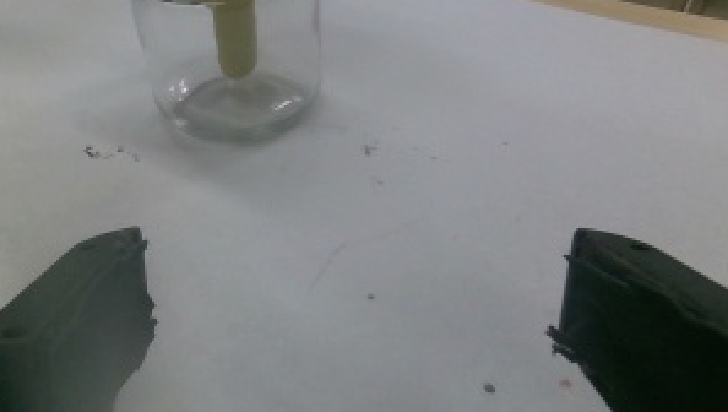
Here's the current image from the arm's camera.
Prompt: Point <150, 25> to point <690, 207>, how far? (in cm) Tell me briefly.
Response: I'd say 23.0 centimeters.

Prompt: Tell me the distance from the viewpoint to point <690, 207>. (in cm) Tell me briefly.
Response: Maybe 22.1 centimeters.

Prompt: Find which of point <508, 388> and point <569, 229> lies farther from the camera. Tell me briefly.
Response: Point <569, 229> lies farther out.

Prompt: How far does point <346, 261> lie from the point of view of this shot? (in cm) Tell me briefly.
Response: 19.2 centimeters from the camera.

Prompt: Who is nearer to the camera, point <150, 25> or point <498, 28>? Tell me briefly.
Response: Going with point <150, 25>.

